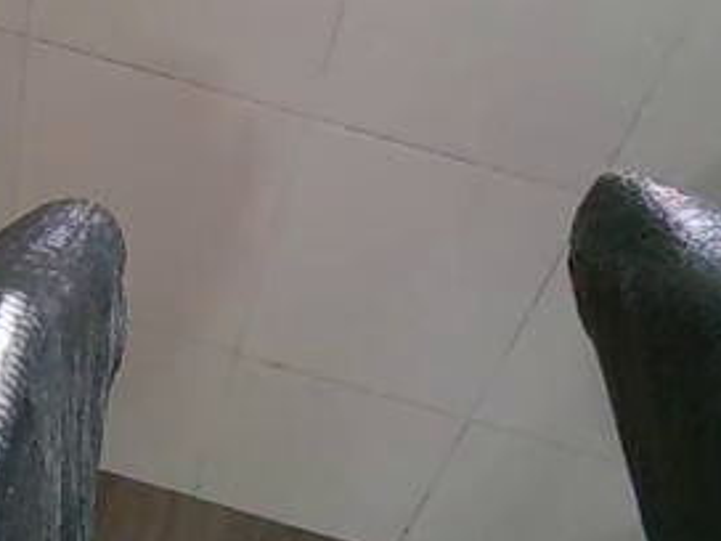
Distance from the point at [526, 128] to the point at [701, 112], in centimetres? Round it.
around 10 centimetres
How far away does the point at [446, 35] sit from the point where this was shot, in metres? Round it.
around 0.62 metres
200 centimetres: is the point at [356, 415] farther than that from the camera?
no
